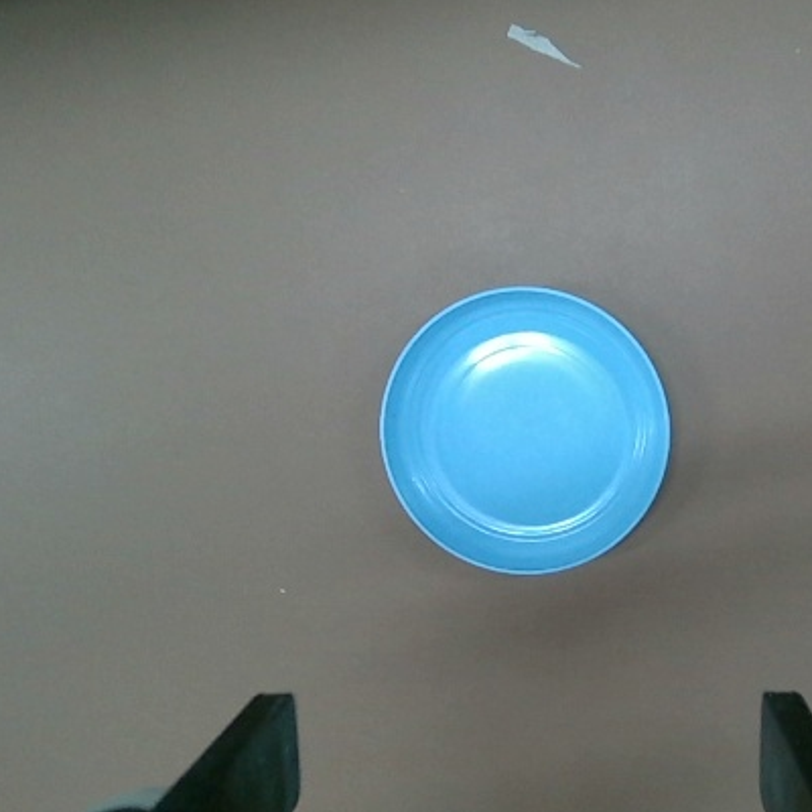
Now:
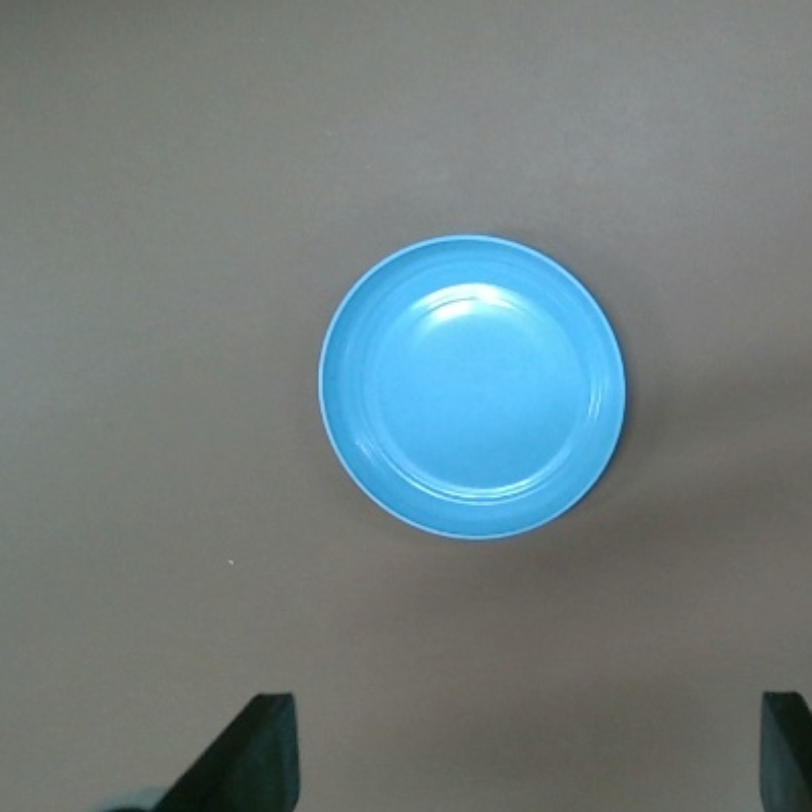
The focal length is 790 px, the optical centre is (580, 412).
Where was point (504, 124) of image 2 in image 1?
[563, 187]
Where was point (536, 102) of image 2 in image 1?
[594, 168]
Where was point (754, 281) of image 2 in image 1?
[791, 337]
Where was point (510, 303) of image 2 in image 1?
[563, 351]
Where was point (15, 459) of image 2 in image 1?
[84, 485]
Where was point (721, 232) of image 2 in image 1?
[762, 291]
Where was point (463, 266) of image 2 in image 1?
[521, 316]
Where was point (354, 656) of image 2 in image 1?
[396, 687]
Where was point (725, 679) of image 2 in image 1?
[756, 720]
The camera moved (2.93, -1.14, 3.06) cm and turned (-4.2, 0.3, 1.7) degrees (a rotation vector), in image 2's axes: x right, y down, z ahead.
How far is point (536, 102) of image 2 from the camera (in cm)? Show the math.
In image 1: (594, 168)
Lens distortion: small
Corrected for the turn = (594, 168) rotated by (4.2, -0.3, -1.7) degrees = (582, 103)
Disparity in x = 582 - 536 = 46 px
Pixels from centre = 582 - 580 = 2 px
Depth = (focal length * move right - pixels from centre * move ahead) / disparity = (790 * 2.93 - 2 * 3.06) / 46 = (2314.7 - 6.12) / 46 = 2308.58 / 46 = 50.2 cm
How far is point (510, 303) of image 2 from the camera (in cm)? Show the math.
In image 1: (563, 351)
Lens distortion: small
Corrected for the turn = (563, 351) rotated by (4.2, -0.3, -1.7) degrees = (556, 293)
Disparity in x = 556 - 510 = 46 px
Pixels from centre = 556 - 580 = -24 px
Depth = (focal length * move right - pixels from centre * move ahead) / disparity = (790 * 2.93 - (-24) * 3.06) / 46 = (2314.7 - (-73.44)) / 46 = 2388.14 / 46 = 51.9 cm
